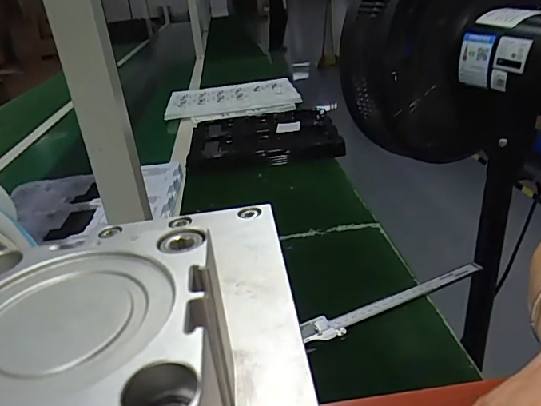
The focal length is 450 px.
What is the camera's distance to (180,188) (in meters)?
0.804

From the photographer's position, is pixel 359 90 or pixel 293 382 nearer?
pixel 293 382

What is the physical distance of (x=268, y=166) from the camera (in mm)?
870

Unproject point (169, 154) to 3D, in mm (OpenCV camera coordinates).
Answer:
(-260, -124, 1151)

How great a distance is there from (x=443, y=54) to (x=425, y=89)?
0.162ft

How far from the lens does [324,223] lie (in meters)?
0.766

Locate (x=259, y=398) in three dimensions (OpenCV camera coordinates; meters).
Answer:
(-0.003, 0.047, 0.109)

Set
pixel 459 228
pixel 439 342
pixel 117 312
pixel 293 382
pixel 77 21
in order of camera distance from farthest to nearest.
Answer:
pixel 459 228, pixel 439 342, pixel 77 21, pixel 293 382, pixel 117 312

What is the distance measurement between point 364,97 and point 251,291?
570 mm

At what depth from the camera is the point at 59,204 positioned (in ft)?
2.454

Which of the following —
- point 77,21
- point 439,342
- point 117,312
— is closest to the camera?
point 117,312

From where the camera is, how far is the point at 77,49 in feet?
1.348

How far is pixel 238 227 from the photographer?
0.185m

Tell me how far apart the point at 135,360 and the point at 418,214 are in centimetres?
90.2

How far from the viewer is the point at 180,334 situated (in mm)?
71

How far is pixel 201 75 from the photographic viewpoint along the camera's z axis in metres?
2.261

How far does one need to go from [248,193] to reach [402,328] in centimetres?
41.1

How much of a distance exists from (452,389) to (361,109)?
477 mm

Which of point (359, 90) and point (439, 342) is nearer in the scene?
point (439, 342)

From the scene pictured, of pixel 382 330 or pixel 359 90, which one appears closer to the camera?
pixel 382 330

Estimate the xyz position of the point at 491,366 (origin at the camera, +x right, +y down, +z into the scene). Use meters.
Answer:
(0.371, 0.275, 0.774)

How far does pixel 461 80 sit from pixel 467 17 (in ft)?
0.275

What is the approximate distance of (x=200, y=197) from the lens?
31.28 inches
